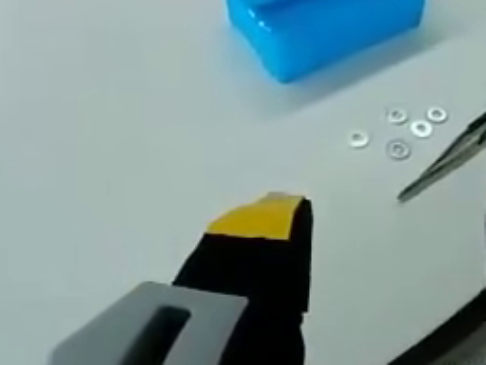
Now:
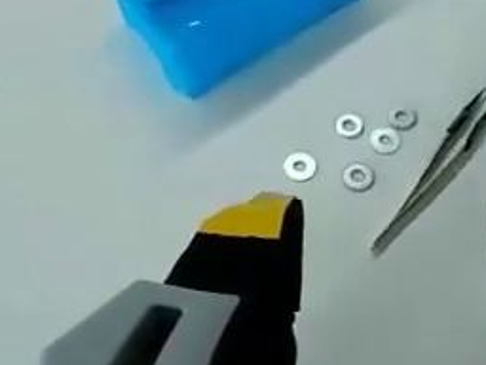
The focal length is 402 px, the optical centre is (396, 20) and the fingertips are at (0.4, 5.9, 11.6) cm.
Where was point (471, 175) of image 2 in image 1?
[481, 160]
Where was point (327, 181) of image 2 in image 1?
[375, 150]
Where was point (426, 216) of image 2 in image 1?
[442, 182]
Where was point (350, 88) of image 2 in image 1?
[402, 89]
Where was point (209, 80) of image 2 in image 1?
[299, 72]
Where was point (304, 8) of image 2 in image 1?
[375, 28]
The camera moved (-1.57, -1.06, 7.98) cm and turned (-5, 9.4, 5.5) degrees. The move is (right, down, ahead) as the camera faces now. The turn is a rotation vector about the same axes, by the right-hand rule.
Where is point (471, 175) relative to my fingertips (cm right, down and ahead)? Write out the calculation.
In image 1: (481, 160)
Lens distortion: significant, but it mostly cancels in the depth
With the camera's turn undone = (481, 160) rotated by (5, -9.4, -5.5) degrees = (423, 114)
Shift in y = 114 - 175 = -61 px
Pixels from centre = 114 - 20 = 94 px
Depth = (focal length * move down - pixels from centre * move ahead) / shift = (402 * (-1.06) - 94 * 7.98) / (-61) = (-426.12 - 750.12) / (-61) = -1176.24 / (-61) = 19.3 cm
Right of the camera ≈ 3.9 cm
Down from the camera ≈ 8.0 cm
Offset = (right, down, depth) - fingertips = (3.9, 8.0, 19.3) - (0.4, 5.9, 11.6) = (3.5, 2.1, 7.7) cm
Would closing now pinch that exact spot? no
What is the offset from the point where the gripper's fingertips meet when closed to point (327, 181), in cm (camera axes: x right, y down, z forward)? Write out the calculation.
In image 1: (375, 150)
Lens distortion: too large to triangulate
Estimated depth ≈ 18.2 cm
Right of the camera ≈ -3.3 cm
Down from the camera ≈ 7.8 cm
Offset = (right, down, depth) - fingertips = (-3.3, 7.8, 18.2) - (0.4, 5.9, 11.6) = (-3.7, 1.9, 6.6) cm
Would closing now pinch that exact spot? no
